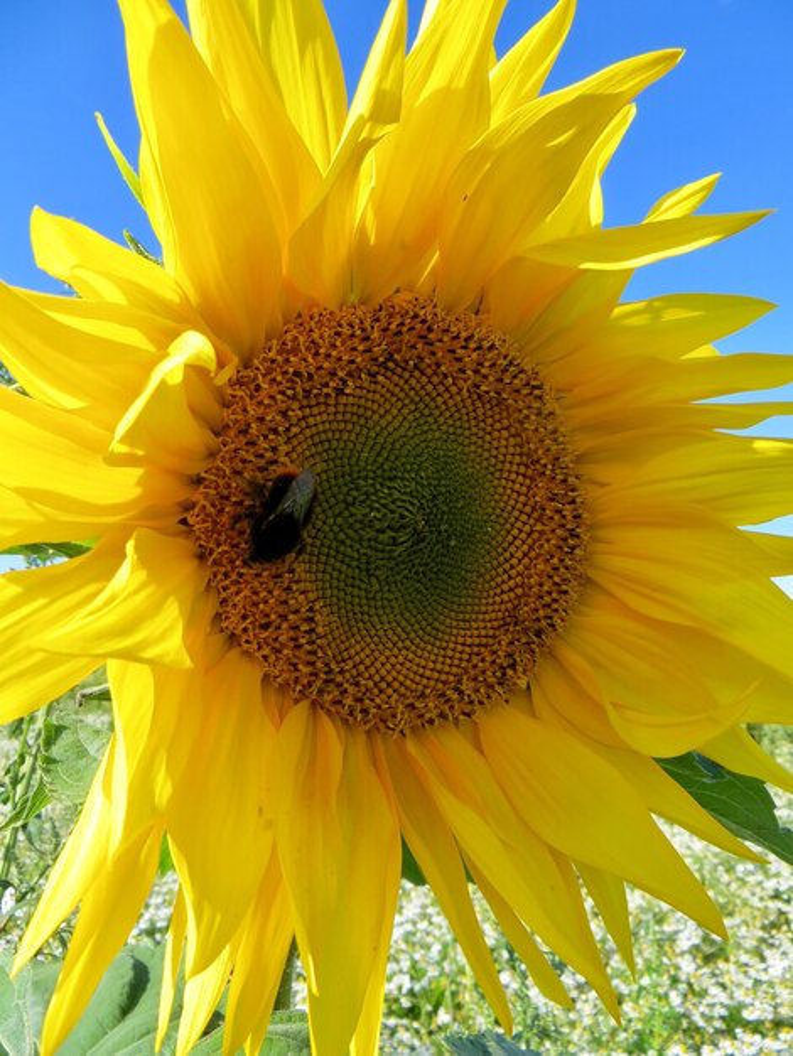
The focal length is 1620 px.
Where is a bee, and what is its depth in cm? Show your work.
Location: (282, 515)
Edges: (260, 560), (306, 469)
Size in pixels = √((306 − 260)² + (560 − 469)²) = 102 px
Physical size ≈ 2.2 cm
Depth = focal length × physical size ÷ size in pixels = 1620 × 2.2 ÷ 102 = 34.9 cm
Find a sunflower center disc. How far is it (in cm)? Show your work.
Location: (392, 515)
Edges: (368, 309), (415, 724)
Size in pixels = √((415 − 368)² + (724 − 309)²) = 418 px
Physical size ≈ 9.7 cm
Depth = focal length × physical size ÷ size in pixels = 1620 × 9.7 ÷ 418 = 37.6 cm
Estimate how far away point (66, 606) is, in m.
0.31
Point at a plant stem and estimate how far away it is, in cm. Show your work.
Location: (287, 980)
Edges: (280, 1011), (294, 940)
Size in pixels = √((294 − 280)² + (1011 − 940)²) = 72 px
Physical size ≈ 1.7 cm
Depth = focal length × physical size ÷ size in pixels = 1620 × 1.7 ÷ 72 = 38.2 cm
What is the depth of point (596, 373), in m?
0.39
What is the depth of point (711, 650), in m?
0.40
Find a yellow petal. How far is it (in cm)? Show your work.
Location: (223, 807)
Edges: (199, 972), (237, 651)
Size in pixels = √((237 − 199)² + (972 − 651)²) = 323 px
Physical size ≈ 6.6 cm
Depth = focal length × physical size ÷ size in pixels = 1620 × 6.6 ÷ 323 = 33.1 cm
